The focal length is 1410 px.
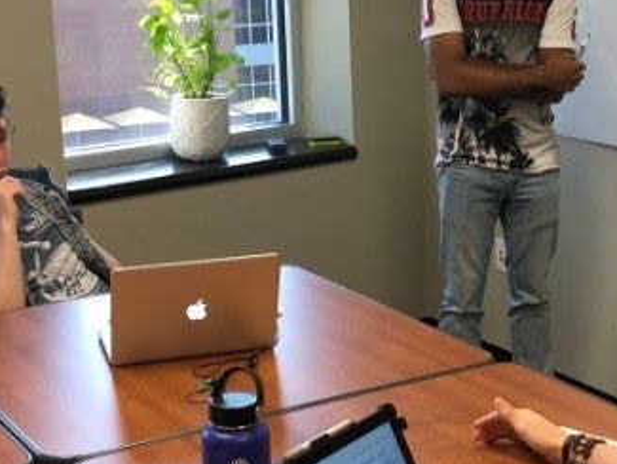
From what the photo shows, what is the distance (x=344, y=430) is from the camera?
5.65 feet

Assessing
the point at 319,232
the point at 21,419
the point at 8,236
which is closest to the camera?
the point at 21,419

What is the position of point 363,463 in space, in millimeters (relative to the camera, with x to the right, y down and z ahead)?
(69, 286, 1748)

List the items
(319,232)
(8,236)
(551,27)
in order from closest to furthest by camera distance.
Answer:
(8,236) < (551,27) < (319,232)

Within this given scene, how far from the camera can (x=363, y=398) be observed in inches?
98.4

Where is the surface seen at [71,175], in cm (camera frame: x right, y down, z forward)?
(-75, -18, 458)

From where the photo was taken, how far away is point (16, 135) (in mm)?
4208

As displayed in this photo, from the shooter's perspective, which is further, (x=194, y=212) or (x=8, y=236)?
(x=194, y=212)

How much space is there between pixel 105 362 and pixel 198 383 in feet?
0.80

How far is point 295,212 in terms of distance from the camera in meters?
4.84

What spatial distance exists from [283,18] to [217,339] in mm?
2502

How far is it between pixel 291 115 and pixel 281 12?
1.21 ft

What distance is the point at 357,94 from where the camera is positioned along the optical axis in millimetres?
4885

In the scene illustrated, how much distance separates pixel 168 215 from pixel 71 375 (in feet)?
6.19

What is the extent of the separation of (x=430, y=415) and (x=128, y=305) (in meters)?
0.62

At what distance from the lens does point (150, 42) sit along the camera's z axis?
463cm

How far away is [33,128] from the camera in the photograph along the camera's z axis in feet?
13.9

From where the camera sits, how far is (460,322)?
4266mm

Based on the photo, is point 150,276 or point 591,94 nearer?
point 150,276

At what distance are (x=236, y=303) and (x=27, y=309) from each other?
0.65 m

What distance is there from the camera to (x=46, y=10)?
166 inches

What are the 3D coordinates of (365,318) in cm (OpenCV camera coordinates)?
(12, 18, 298)
